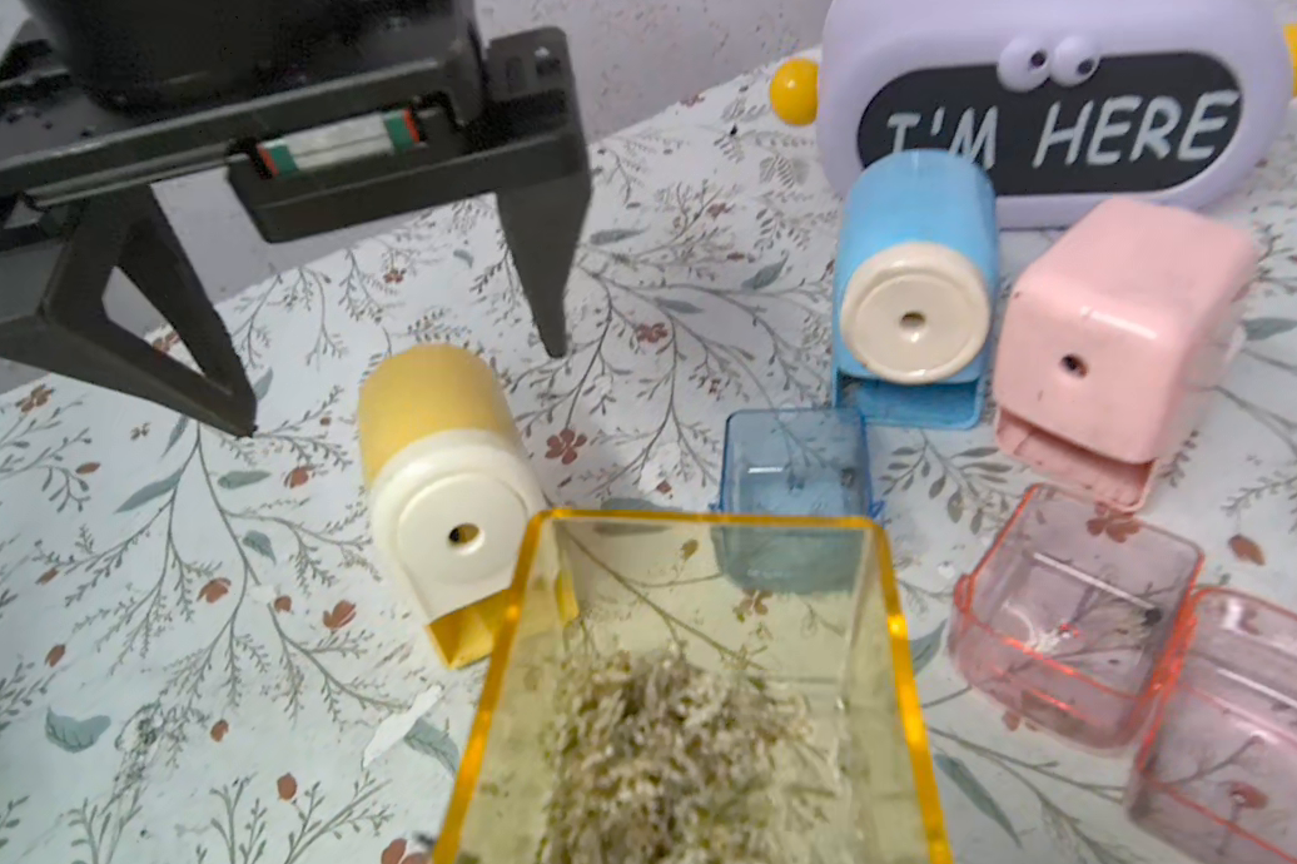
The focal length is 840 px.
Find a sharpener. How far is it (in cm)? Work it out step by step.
Position in the image: (922, 237)
Endpoints: (834, 289), (994, 289)
Apparent span = 994 - 834 = 160 px
Actual span ≈ 5.0 cm
Distance from the camera = focal length × actual span / apparent span = 840 × 5.0 / 160 = 26.2 cm
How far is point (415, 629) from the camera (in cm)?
29.5
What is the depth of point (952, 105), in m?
0.375
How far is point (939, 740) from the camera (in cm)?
24.3
